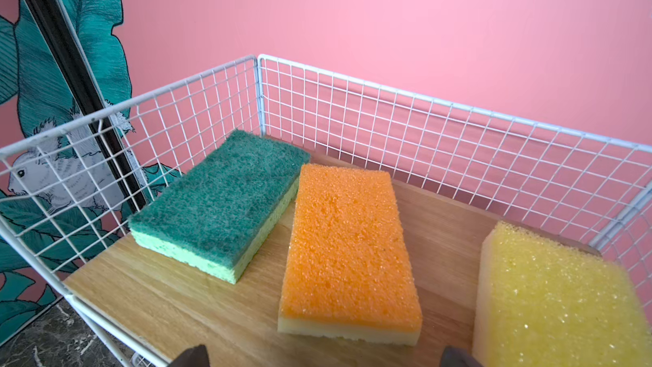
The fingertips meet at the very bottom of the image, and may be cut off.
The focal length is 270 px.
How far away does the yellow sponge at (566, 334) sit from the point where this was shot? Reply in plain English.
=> The camera is 0.123 metres from the yellow sponge at (566, 334).
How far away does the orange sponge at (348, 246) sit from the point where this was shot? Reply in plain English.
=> The camera is 0.152 metres from the orange sponge at (348, 246).
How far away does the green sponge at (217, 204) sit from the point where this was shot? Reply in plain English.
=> The camera is 0.169 metres from the green sponge at (217, 204).
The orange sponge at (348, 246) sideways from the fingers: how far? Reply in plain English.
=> 0.016 metres to the right.
